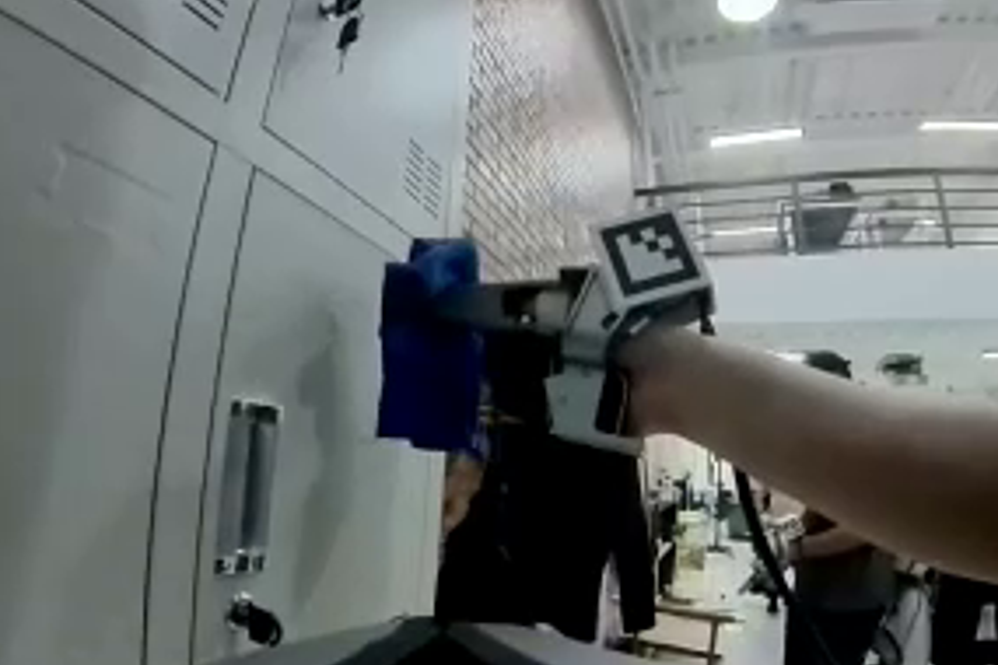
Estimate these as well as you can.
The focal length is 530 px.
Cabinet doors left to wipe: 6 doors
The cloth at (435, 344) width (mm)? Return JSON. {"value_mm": 72}
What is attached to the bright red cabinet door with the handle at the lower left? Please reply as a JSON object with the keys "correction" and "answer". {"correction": "The cabinet door is pale grey, not bright red.", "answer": "A vertical handle is attached to it, with a lock and key below."}
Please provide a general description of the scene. The photo shows a bright indoor space with metal cabinets along the left side and an arm reaching in from the right with a device worn at the wrist. Something blue is at the end of the device, close to the cabinets. Several people are visible in the background, and a railed upper level runs beneath ceiling lights.
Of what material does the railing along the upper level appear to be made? The railing appears to be made of metal.
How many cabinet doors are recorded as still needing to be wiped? 6 doors
